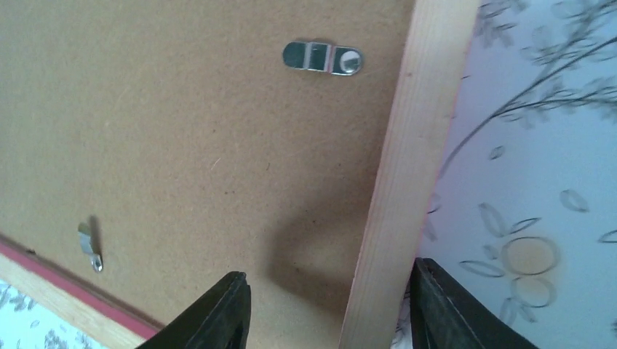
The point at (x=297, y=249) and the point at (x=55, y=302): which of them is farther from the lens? the point at (x=55, y=302)
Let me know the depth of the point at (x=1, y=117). around 17.9 centimetres
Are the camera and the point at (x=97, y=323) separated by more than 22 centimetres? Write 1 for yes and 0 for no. 0
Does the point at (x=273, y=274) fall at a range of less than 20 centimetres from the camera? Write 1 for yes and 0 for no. 1
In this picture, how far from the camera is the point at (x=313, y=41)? around 10.0 centimetres
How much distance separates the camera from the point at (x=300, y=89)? around 10.5 centimetres
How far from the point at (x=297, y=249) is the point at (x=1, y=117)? around 19.7 centimetres
